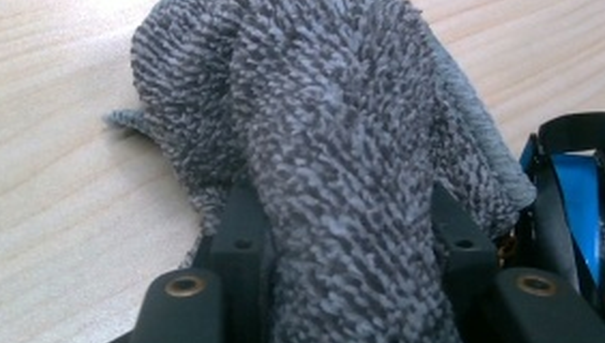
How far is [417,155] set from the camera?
0.081m

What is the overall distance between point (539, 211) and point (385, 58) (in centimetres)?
5.4

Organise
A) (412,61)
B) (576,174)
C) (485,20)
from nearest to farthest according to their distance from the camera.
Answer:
(412,61) → (576,174) → (485,20)

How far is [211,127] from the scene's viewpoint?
0.310 feet

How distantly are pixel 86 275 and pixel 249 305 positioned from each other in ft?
0.176

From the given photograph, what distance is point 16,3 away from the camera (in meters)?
0.136

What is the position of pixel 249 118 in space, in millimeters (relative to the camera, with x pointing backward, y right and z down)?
(-85, -10, -9)

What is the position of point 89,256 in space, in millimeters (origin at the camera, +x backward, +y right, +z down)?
(-106, -50, 20)

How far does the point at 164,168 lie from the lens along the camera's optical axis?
0.397 ft

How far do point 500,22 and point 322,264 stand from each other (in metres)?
0.153

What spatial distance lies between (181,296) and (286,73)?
0.041 metres

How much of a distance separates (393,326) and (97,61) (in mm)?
112

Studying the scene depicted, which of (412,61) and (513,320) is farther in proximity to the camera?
(412,61)

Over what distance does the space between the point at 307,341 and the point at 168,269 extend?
0.178 feet

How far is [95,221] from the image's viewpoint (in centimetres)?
11.0

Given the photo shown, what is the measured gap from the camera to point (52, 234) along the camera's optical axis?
106mm

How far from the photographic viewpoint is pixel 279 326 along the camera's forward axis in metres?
0.069

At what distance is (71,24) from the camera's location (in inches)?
5.39

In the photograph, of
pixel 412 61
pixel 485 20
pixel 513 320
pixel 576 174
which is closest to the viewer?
pixel 513 320

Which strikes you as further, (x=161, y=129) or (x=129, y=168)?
(x=129, y=168)

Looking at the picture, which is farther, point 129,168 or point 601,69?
point 601,69

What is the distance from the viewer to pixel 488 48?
0.174m

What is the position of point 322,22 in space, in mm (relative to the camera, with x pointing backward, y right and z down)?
(-82, 4, -26)
